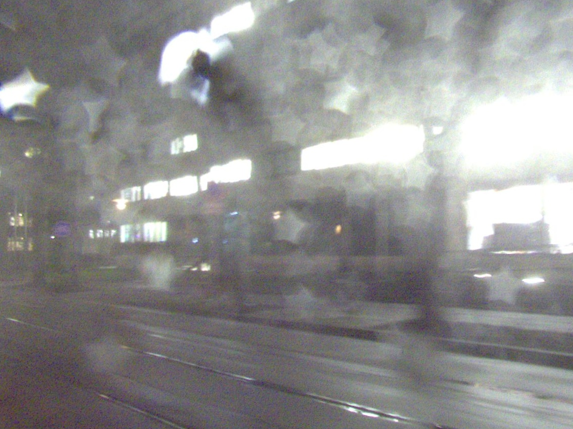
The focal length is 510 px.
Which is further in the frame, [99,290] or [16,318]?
[99,290]

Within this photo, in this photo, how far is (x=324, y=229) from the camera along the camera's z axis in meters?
26.4

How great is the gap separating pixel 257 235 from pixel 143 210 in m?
11.2

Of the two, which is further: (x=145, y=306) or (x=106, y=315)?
(x=145, y=306)

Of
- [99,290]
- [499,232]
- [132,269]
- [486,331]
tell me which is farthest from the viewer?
[132,269]

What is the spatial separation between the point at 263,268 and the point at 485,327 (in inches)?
822

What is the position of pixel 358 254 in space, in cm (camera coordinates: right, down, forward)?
(350, 189, 2417)

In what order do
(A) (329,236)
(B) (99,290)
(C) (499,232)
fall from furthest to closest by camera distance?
(A) (329,236)
(B) (99,290)
(C) (499,232)

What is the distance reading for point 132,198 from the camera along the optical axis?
37.2 m

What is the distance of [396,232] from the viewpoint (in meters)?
22.7

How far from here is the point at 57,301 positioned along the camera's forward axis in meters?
17.6

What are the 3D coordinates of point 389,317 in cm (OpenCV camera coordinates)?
(231, 225, 1112)

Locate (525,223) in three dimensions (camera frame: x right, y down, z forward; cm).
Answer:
(1035, 37, 2115)

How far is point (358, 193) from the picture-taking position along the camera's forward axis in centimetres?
2430

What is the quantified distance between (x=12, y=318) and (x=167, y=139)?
29591 mm

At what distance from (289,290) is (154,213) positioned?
82.9ft

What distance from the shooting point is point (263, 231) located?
2985 cm

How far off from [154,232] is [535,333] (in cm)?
3644

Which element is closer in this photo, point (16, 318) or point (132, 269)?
point (16, 318)

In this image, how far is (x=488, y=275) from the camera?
13587mm

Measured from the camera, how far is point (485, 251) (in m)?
16.7

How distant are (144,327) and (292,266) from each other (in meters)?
17.0

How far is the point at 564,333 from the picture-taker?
8.44 m
